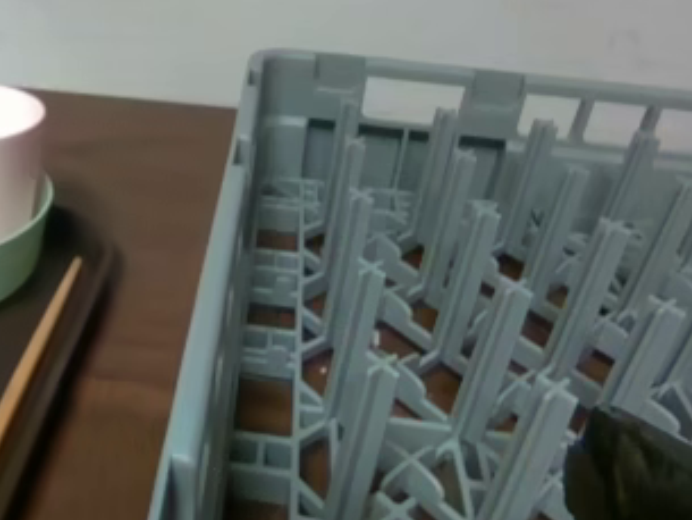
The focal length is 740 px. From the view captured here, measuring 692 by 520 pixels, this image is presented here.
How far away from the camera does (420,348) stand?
36.9 centimetres

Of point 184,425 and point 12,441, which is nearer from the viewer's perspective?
point 184,425

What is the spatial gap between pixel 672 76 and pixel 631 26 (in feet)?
0.177

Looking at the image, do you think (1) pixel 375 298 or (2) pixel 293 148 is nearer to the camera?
(1) pixel 375 298

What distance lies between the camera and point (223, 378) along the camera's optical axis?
0.237m

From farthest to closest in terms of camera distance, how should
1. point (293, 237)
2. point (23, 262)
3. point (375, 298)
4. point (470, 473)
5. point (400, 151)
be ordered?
point (400, 151) → point (293, 237) → point (23, 262) → point (470, 473) → point (375, 298)

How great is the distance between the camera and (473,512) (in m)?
0.293

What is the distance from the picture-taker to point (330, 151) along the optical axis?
1.520 ft

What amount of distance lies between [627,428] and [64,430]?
25.8cm

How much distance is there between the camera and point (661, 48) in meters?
0.593

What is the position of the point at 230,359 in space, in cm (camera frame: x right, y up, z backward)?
(-4.2, -3.6, -26.5)

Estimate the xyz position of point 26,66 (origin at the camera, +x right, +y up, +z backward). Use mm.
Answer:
(-263, 159, -563)

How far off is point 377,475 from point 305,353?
2.65 inches

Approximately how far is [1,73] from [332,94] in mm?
303

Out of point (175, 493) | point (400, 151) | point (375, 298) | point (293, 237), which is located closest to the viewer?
point (175, 493)

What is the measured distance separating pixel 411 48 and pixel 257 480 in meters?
0.396

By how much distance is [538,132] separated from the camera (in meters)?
0.444

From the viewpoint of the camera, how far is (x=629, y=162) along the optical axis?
0.438 meters

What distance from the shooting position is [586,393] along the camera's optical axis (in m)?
0.358

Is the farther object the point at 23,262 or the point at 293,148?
the point at 293,148

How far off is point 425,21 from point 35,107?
32.7cm

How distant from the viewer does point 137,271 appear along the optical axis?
1.300 feet

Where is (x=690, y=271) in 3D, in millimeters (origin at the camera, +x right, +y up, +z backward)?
(179, -5, -435)
